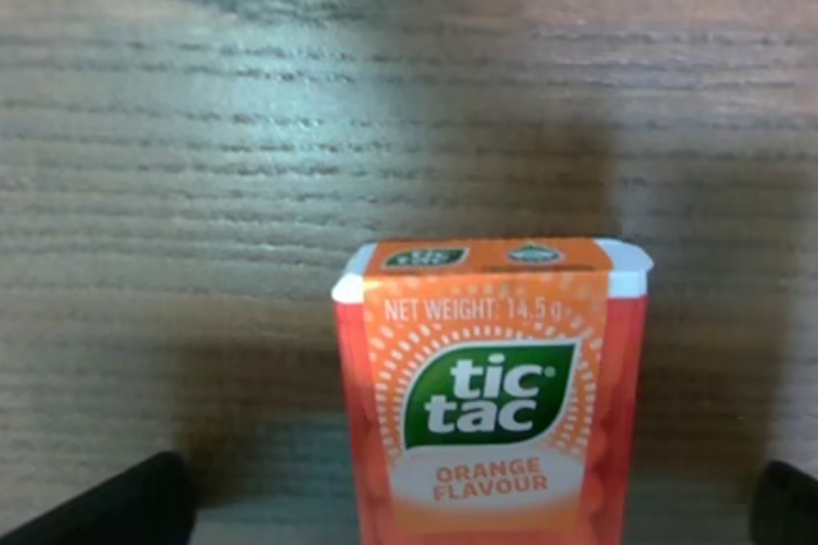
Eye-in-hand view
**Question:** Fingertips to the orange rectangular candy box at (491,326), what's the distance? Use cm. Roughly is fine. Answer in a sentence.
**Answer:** The orange rectangular candy box at (491,326) is located 4 cm from the end effector's fingertips.

